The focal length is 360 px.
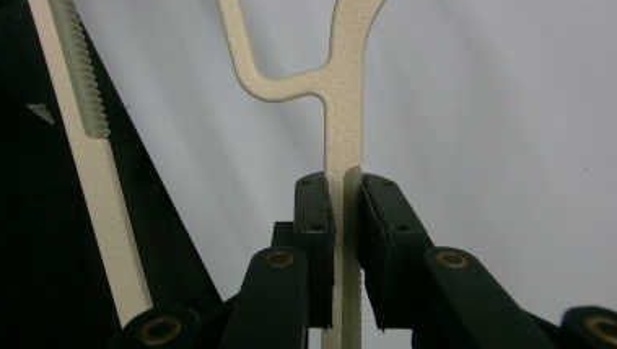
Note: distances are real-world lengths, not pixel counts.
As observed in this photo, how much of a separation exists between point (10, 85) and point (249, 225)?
27.1cm

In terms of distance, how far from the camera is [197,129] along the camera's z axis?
0.236 metres

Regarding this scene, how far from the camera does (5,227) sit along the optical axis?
0.798 feet

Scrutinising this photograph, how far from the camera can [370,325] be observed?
23.2 cm

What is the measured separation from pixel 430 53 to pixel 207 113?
0.166 m

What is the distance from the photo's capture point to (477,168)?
25.4cm

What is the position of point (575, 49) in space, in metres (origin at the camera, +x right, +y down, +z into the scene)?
(0.209, -0.098, 0.274)

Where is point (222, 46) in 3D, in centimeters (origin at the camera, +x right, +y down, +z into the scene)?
(-5.9, -8.8, 24.5)

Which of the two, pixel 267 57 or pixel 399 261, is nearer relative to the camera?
pixel 399 261

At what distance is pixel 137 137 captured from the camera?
27.5 centimetres

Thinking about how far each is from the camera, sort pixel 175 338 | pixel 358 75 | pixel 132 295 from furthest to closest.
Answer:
pixel 132 295
pixel 358 75
pixel 175 338

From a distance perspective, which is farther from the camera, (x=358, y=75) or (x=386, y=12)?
(x=386, y=12)

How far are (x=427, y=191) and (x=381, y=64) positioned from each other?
0.317 feet

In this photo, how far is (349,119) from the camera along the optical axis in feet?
0.329

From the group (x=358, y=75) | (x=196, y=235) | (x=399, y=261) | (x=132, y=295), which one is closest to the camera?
(x=399, y=261)

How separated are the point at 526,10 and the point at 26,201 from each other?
406 mm

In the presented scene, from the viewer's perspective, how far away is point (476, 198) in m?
0.251

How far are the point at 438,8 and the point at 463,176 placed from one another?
0.128 m

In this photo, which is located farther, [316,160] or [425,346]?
[316,160]

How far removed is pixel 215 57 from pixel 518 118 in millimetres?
225

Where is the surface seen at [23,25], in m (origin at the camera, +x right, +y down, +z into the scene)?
(-0.262, -0.137, 0.328)

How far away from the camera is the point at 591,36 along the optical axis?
0.910 feet

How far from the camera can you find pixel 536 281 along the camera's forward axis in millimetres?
248
